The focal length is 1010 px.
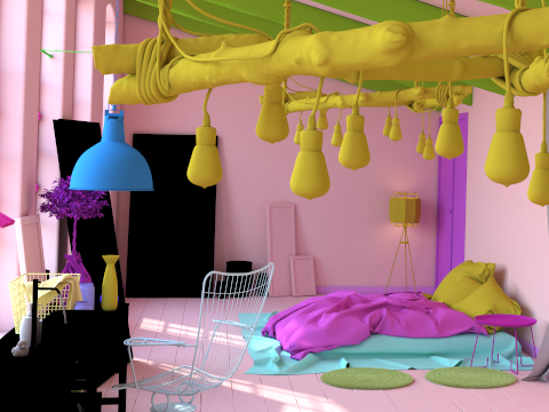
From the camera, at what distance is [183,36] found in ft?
46.7

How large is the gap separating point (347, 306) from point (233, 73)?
8209mm

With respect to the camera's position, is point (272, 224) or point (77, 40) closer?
point (77, 40)

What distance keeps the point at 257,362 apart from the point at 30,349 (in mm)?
3798

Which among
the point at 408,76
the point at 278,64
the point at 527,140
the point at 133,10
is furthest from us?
the point at 133,10

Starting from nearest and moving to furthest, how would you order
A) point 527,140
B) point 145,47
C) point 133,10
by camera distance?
point 145,47, point 527,140, point 133,10

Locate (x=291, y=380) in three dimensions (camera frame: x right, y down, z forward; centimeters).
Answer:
(15, 151, 894)

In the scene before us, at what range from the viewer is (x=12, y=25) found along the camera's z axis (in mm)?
7041

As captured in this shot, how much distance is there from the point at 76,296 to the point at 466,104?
24.3ft

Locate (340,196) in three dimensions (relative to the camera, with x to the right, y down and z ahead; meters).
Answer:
(0.94, -0.14, 14.47)

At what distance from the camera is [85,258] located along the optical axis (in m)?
8.83

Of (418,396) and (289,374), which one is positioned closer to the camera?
(418,396)

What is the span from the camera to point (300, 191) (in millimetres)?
2544

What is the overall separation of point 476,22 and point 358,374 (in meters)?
7.03

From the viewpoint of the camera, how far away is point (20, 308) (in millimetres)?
6722

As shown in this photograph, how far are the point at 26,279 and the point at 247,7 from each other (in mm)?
4607

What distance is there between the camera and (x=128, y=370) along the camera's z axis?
9.33m

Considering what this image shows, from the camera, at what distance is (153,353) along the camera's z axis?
10135 mm

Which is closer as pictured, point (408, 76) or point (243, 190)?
point (408, 76)

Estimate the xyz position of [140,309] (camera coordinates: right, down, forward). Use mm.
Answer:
(-1635, 1266, 12913)

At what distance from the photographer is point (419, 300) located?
11151 mm

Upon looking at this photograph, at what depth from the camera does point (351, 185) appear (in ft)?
47.5

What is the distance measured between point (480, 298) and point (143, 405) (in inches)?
156
